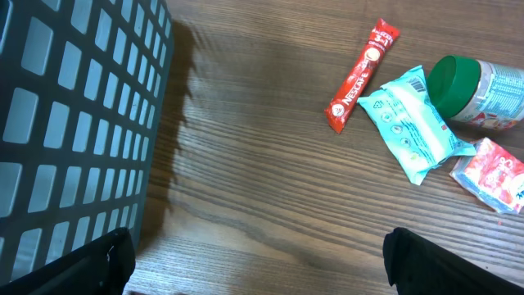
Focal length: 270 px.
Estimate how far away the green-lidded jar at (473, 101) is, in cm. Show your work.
True size ~ 6.4 cm
Opposite edges: (469, 123), (483, 61)
Apparent size = sqrt((483 - 469)**2 + (123 - 61)**2) = 64 px
Depth = focal length * true size / apparent size = 270 * 6.4 / 64 = 27.0 cm
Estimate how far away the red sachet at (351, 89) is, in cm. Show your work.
True size ~ 15.0 cm
Opposite edges: (330, 125), (390, 25)
Apparent size = sqrt((390 - 330)**2 + (125 - 25)**2) = 117 px
Depth = focal length * true size / apparent size = 270 * 15.0 / 117 = 34.6 cm
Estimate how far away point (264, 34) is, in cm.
35.5
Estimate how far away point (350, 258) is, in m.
0.315
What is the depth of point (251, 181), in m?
0.332
